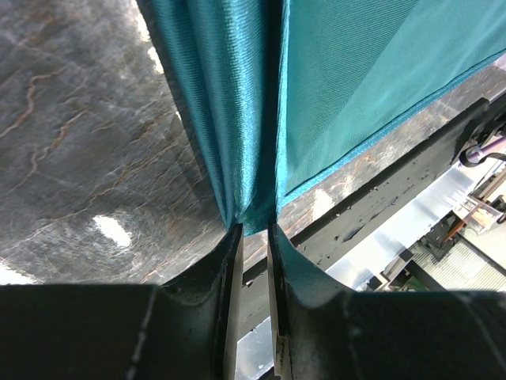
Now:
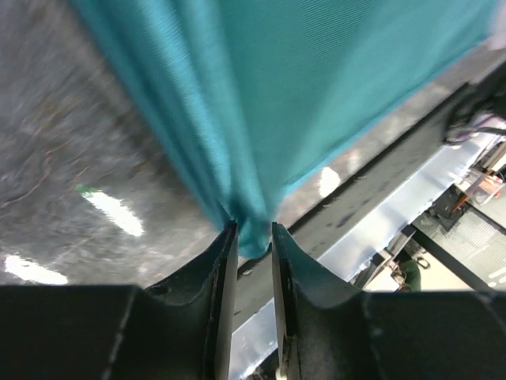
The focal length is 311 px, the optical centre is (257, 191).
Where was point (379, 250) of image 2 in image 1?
[376, 274]
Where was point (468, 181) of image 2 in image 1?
[466, 208]
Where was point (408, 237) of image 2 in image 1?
[406, 261]
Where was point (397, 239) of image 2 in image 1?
[394, 263]
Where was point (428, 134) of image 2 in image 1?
[440, 150]
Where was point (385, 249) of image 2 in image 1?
[381, 274]
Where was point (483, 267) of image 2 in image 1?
hidden
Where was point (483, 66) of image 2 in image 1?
[500, 83]
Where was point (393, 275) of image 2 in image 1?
hidden
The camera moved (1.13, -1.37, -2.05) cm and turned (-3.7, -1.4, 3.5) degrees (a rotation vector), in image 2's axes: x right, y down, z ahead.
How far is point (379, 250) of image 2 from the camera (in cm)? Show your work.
Match in image 1: (376, 274)
Lens distortion: small
Without the rotation = (376, 274) rotated by (3.7, 1.4, -3.5) degrees = (387, 246)
Parallax in x = 387 − 379 = 8 px, too small to triangulate
Depth by eye ≈ 77.4 cm
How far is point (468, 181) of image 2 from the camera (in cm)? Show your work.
Match in image 1: (466, 208)
Lens distortion: small
Without the rotation = (466, 208) rotated by (3.7, 1.4, -3.5) degrees = (477, 175)
Parallax in x = 477 − 468 = 9 px, too small to triangulate
Depth by eye ≈ 88.8 cm
